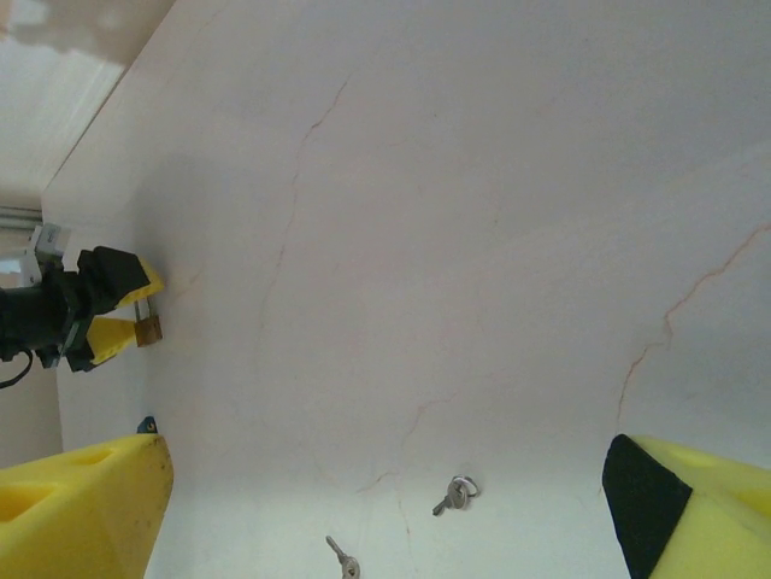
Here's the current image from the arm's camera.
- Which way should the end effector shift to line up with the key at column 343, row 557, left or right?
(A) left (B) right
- (A)
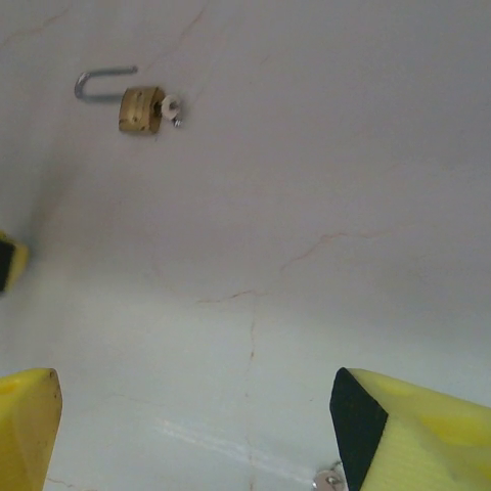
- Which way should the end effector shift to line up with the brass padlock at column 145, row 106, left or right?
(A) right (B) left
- (B)
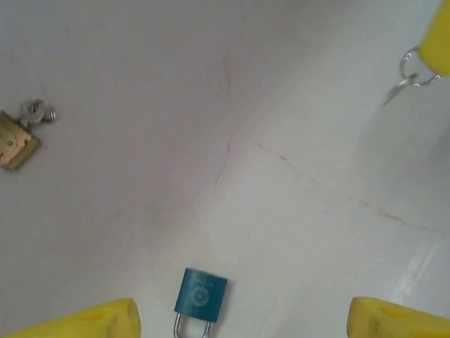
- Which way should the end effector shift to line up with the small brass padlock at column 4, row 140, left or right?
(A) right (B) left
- (B)
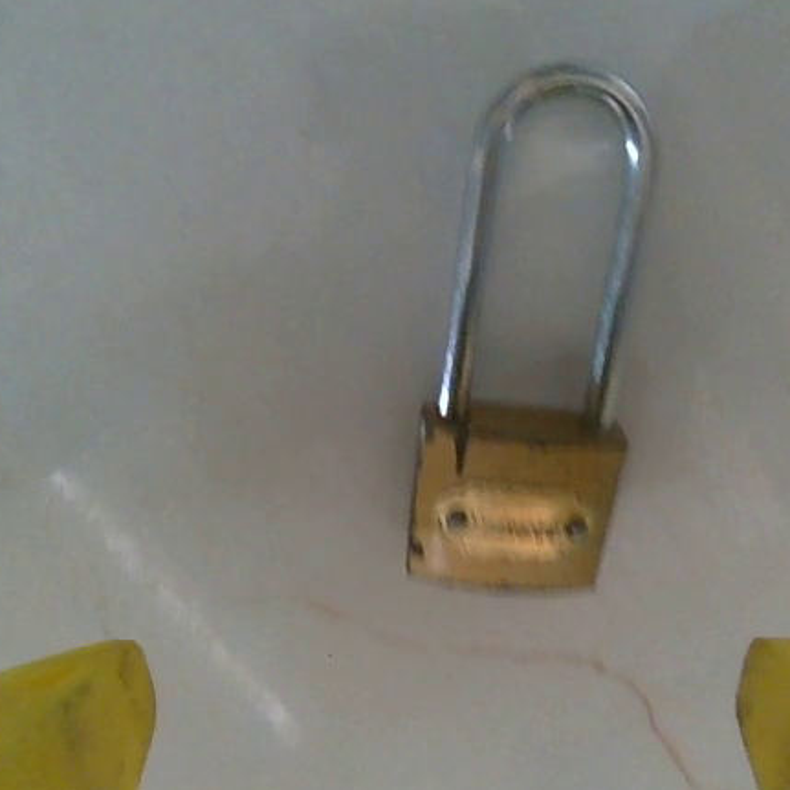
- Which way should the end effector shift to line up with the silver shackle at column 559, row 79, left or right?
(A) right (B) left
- (A)
